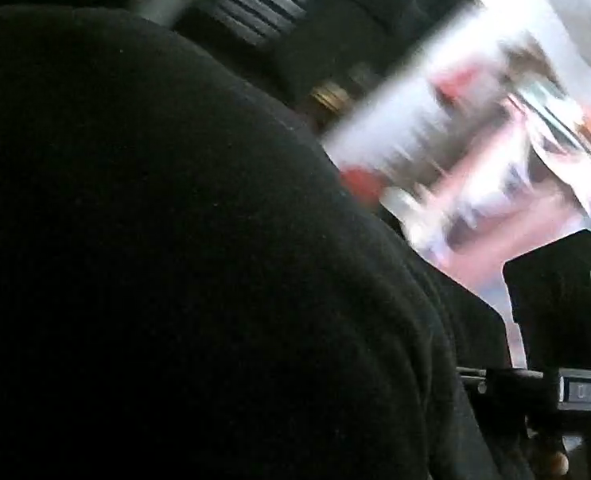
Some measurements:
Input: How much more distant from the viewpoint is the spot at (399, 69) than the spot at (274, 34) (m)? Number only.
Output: 3.02
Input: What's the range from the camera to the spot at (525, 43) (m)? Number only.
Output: 3.43
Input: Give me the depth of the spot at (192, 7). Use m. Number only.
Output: 0.64
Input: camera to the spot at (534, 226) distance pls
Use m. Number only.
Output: 2.24
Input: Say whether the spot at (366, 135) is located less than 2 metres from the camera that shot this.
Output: Nope.
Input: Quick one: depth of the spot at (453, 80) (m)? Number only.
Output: 3.70
